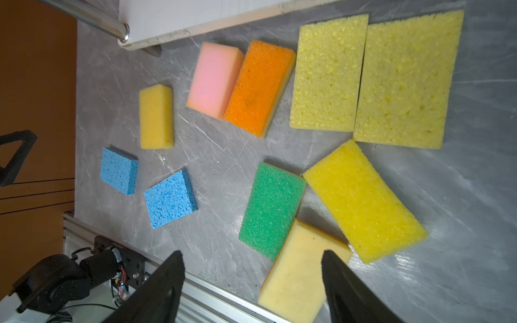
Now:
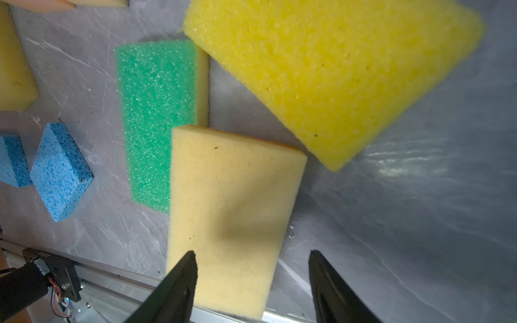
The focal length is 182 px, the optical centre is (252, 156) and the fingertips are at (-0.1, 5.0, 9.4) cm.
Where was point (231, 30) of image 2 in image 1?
[328, 188]
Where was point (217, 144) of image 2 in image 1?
[315, 237]
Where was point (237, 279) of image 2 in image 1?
[302, 302]
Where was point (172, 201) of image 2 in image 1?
[282, 254]
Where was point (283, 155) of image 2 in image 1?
[342, 250]
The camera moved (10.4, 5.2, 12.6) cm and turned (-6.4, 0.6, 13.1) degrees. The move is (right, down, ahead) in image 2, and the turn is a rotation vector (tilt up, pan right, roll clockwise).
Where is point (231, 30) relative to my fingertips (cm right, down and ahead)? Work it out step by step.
Match in image 1: (328, 188)
Lens distortion: small, but non-square pixels can throw off triangulation
Estimated depth ≈ 9.7 cm
Right of the camera ≈ -1.1 cm
Down from the camera ≈ -6.3 cm
Offset = (right, down, depth) - fingertips = (-1.1, -6.3, 9.7) - (-0.1, 5.0, 9.4) = (-1.0, -11.3, 0.3) cm
Between the fingers? no
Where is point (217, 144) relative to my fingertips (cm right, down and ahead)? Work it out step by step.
Match in image 1: (315, 237)
Lens distortion: small
Without the rotation = (315, 237) rotated by (6.4, -0.6, -13.1) degrees = (324, 198)
Parallax in x = 324 - 217 = 107 px
Pixels from centre = 324 - 252 = 72 px
Depth = (focal length * move right - pixels from centre * move ahead) / parallax = (182 * 10.4 - 72 * 12.6) / 107 = (1892.8 - 907.2) / 107 = 985.6 / 107 = 9.2 cm
Right of the camera = (x - centre x) * depth / focal length = (217 - 252) * 9.2 / 182 = -1.8 cm
Down from the camera = (y - centre y) * depth / focal length = (144 - 156) * 9.2 / 182 = -0.6 cm
Offset = (right, down, depth) - fingertips = (-1.8, -0.6, 9.2) - (-0.1, 5.0, 9.4) = (-1.7, -5.6, -0.2) cm
Between the fingers? no
